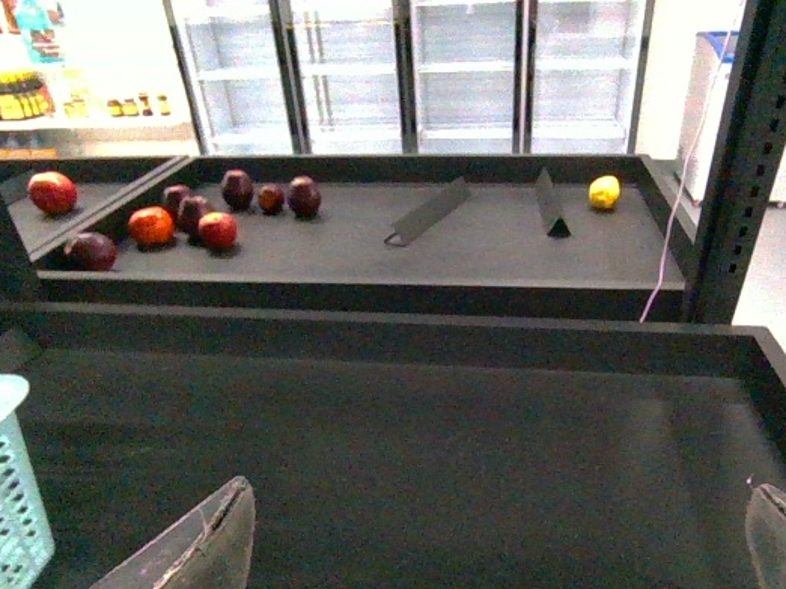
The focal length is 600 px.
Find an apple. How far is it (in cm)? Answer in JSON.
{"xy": [53, 192], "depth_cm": 140.6}
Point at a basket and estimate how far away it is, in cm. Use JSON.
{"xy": [9, 538], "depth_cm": 51.3}
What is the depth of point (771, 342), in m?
0.777
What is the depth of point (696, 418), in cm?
74.9
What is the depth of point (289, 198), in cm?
134.9
